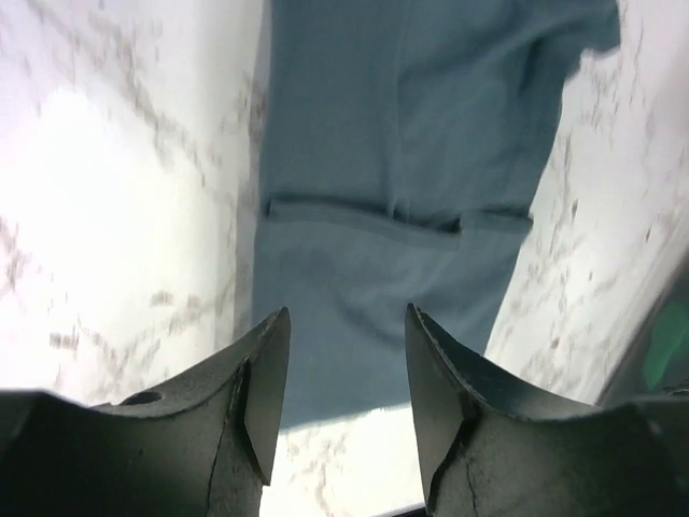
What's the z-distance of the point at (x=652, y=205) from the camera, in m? That's 0.428 metres.
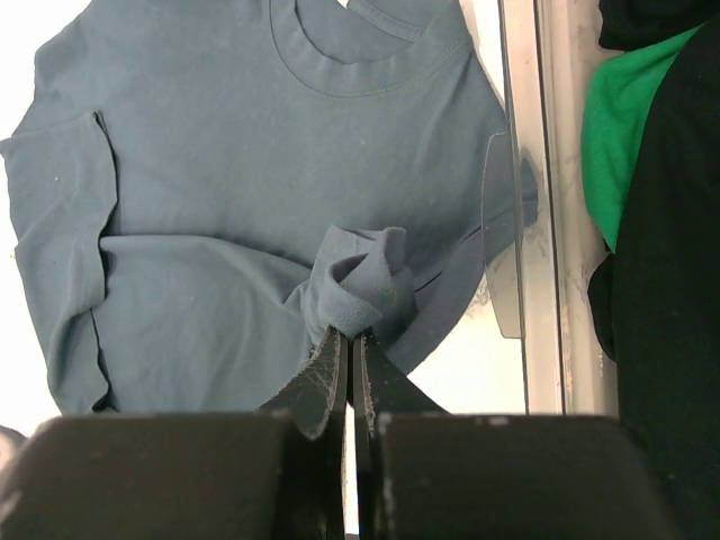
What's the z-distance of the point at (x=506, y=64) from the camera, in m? That's 0.277 metres.
